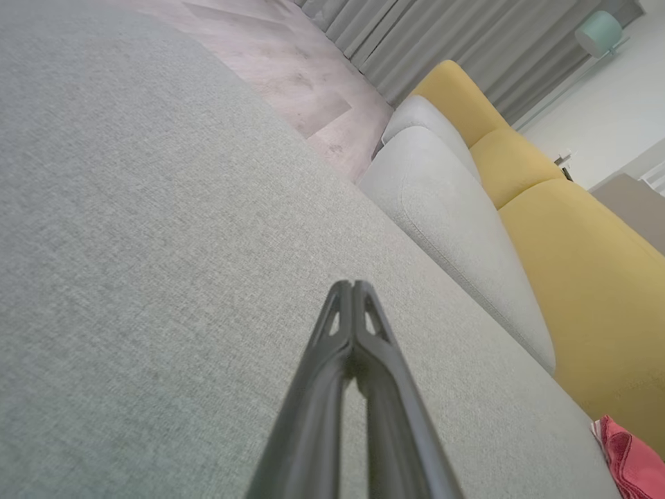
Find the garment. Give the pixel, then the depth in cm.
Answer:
[633, 464], 39.5 cm

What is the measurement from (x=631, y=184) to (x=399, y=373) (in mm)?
1980

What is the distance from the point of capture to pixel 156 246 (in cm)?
17.2

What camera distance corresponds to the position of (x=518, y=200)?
1.516m

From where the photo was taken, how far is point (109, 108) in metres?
0.213

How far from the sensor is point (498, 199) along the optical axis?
1.649m

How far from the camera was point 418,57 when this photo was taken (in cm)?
318.0

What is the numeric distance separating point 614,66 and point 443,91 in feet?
4.166

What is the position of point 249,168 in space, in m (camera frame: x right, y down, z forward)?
(-0.064, -0.063, 0.267)

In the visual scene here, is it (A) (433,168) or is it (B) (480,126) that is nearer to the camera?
(A) (433,168)

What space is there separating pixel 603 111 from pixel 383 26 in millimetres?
2022

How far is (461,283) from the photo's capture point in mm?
633

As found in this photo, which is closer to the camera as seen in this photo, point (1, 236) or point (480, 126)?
point (1, 236)

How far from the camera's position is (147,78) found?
260mm

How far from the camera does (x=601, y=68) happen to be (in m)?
2.549

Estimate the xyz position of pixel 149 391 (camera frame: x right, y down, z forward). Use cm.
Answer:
(-7.2, 5.6, 13.2)

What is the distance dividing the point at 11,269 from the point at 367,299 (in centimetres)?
13.4

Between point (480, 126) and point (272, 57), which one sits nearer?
point (272, 57)
